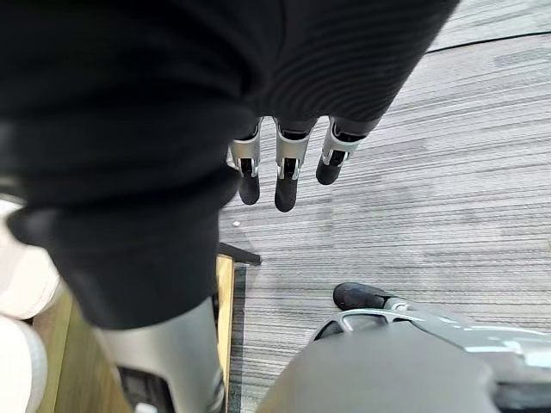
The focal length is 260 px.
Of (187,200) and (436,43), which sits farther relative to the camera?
(436,43)

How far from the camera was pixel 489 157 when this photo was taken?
512 mm

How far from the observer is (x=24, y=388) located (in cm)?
18.6

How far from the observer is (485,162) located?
0.511m

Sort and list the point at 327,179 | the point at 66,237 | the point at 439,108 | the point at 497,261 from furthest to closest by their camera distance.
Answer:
the point at 439,108, the point at 497,261, the point at 327,179, the point at 66,237

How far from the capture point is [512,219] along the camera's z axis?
1.549ft

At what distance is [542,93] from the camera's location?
500 mm

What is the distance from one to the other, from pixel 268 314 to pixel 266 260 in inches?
4.91

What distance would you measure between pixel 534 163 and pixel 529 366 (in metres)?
0.509

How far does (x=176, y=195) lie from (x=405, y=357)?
0.439 feet

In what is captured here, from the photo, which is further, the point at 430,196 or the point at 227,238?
the point at 227,238

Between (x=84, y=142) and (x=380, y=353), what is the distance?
145 millimetres

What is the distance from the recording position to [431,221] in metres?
0.522

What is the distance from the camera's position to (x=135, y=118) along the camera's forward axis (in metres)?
0.040

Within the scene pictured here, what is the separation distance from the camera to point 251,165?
5.69 inches

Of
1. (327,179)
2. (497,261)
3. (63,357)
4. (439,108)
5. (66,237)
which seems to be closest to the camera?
(66,237)

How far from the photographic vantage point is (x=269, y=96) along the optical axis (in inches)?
2.66

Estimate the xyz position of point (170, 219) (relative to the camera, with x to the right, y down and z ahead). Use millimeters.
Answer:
(-19, 1, 49)

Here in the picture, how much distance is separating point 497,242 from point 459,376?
0.497 metres

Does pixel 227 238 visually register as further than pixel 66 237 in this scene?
Yes

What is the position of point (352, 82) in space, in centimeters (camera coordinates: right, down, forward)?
(2.1, -3.4, 6.6)

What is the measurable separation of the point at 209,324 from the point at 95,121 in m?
0.050

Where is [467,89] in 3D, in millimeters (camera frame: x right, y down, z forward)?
(431, -276, 558)
